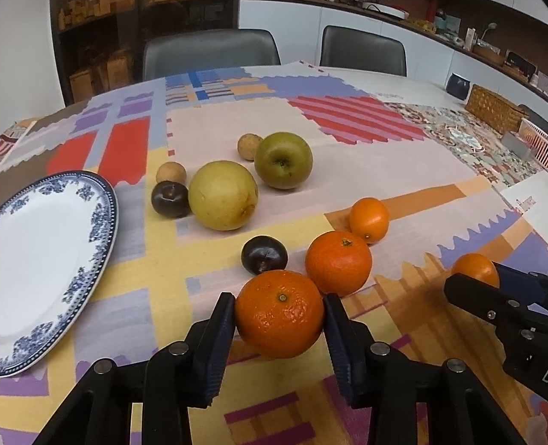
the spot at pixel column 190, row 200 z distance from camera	17 centimetres
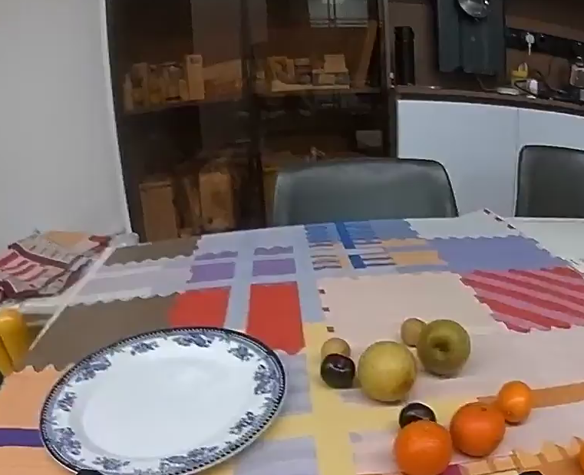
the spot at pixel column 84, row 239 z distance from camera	162 centimetres
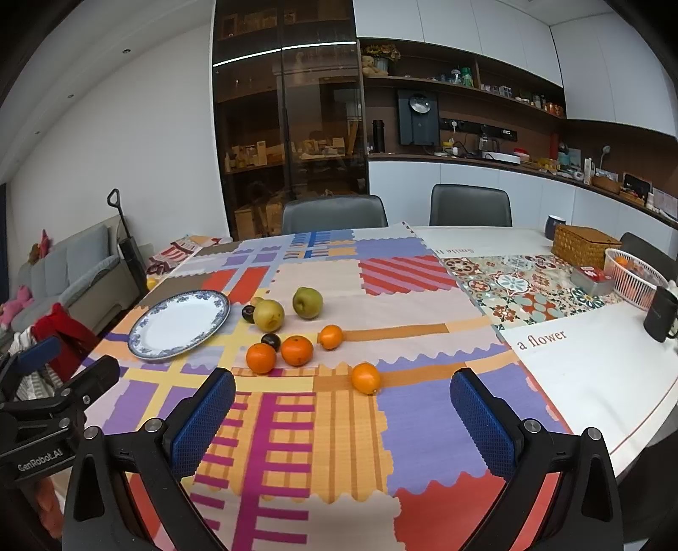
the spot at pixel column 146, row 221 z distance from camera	164 centimetres
